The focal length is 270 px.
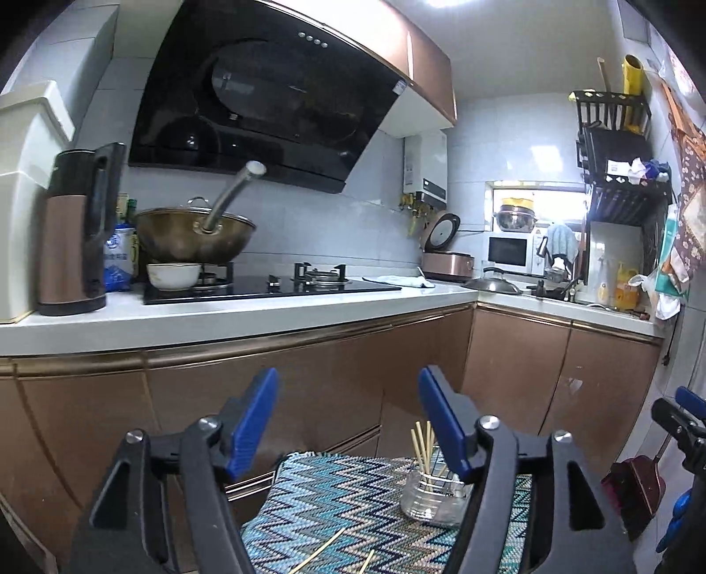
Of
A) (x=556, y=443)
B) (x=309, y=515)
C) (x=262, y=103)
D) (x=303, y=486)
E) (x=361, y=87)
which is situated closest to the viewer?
(x=556, y=443)

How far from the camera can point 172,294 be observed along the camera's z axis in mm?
432

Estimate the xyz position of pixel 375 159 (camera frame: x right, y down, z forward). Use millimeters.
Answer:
(144, -761, 1350)

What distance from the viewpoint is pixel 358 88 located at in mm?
753

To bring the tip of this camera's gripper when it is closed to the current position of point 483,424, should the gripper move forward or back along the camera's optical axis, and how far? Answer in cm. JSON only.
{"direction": "back", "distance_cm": 5.4}

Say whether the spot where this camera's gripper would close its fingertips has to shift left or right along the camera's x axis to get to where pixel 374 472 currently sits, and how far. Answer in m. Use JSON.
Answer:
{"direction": "right", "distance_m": 0.055}

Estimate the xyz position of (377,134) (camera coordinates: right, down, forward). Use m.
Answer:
(0.161, -0.925, 1.332)

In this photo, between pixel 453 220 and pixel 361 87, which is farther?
pixel 453 220

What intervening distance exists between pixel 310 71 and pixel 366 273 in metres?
1.003

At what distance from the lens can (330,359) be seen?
565mm

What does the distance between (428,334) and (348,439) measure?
410mm

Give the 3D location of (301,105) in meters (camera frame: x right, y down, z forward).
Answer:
(-0.151, -0.608, 0.691)

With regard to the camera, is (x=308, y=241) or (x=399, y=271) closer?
(x=308, y=241)

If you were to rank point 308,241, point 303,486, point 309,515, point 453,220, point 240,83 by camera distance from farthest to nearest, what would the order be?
1. point 453,220
2. point 308,241
3. point 240,83
4. point 303,486
5. point 309,515

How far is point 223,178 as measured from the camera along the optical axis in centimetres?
85.0

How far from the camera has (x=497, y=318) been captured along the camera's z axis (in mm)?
1029

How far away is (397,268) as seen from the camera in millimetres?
1587

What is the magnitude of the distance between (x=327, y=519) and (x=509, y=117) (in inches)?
86.52

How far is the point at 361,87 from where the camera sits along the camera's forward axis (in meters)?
0.757

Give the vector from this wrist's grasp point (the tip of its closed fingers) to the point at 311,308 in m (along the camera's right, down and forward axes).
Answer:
(-0.069, -0.015, 0.372)

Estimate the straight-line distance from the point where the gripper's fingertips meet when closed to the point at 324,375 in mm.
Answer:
454

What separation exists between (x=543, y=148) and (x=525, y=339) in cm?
126.0

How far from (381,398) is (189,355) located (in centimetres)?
53.2

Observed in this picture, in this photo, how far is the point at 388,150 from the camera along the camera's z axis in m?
1.404

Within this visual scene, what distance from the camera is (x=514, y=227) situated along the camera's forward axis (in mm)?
1395

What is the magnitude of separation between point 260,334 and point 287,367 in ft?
0.311
